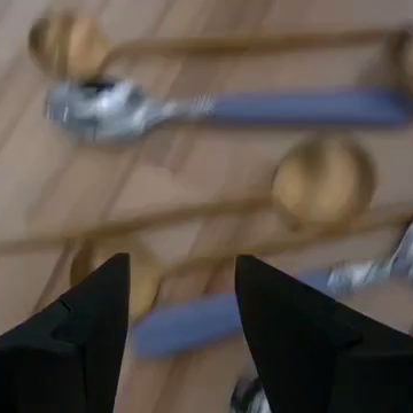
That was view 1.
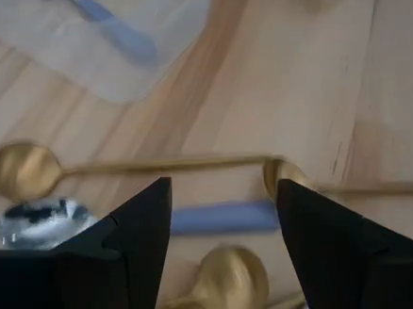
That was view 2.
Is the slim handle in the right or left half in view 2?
left
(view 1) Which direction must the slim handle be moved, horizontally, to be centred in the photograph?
left
